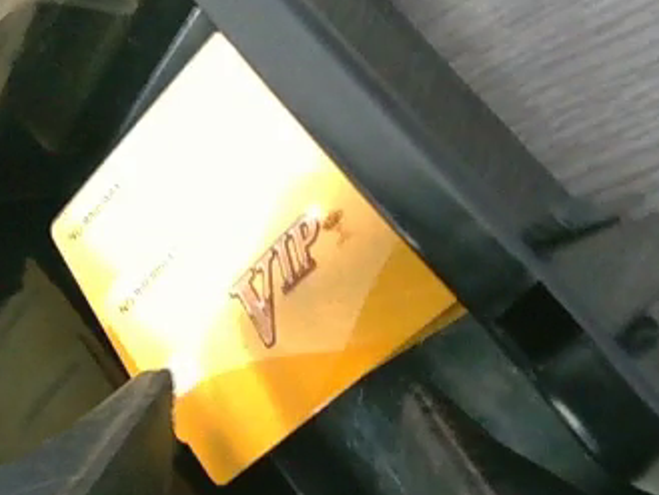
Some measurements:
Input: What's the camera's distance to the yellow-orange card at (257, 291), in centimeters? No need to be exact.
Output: Approx. 16cm.
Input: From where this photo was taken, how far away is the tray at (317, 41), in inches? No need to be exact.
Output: Approx. 4in.
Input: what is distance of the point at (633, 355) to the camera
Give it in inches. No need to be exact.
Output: Approx. 3in.
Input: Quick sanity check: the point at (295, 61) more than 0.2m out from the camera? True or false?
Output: False.
